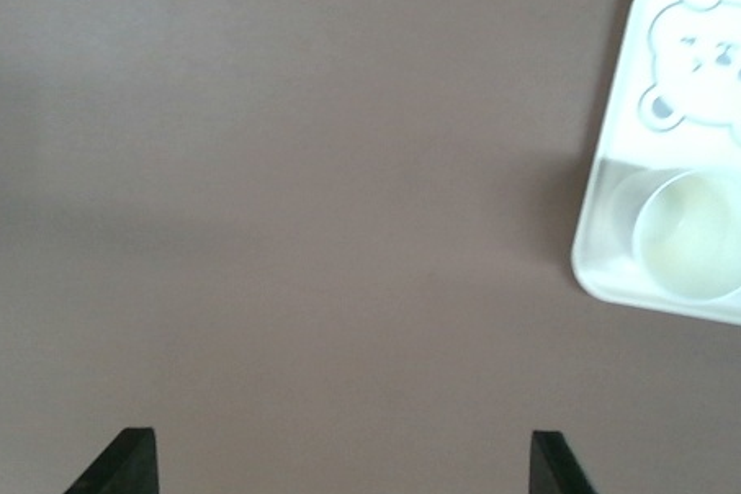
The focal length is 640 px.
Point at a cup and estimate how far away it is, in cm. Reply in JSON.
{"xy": [696, 226], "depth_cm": 42.7}
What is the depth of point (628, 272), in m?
0.43
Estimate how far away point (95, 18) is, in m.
0.42
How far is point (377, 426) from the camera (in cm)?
46.7
